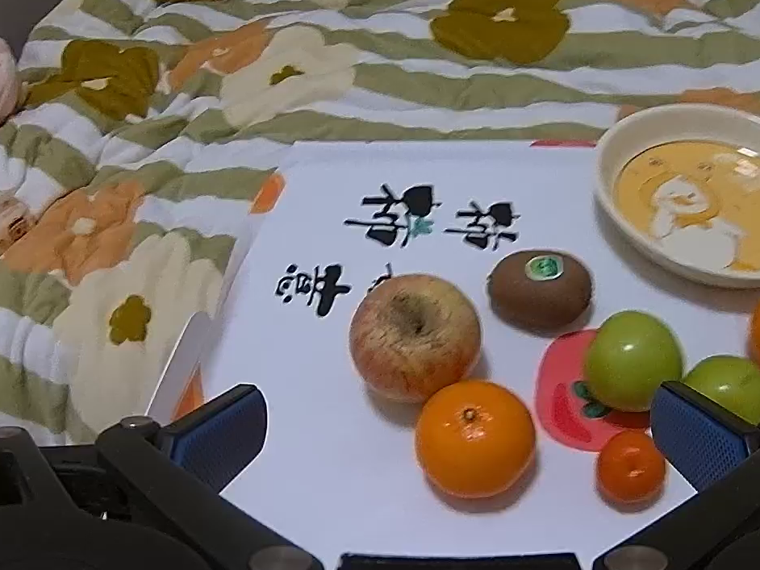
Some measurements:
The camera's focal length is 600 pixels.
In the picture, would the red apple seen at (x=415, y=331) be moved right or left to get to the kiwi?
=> Right
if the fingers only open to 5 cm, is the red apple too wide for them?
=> Yes
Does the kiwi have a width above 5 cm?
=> Yes
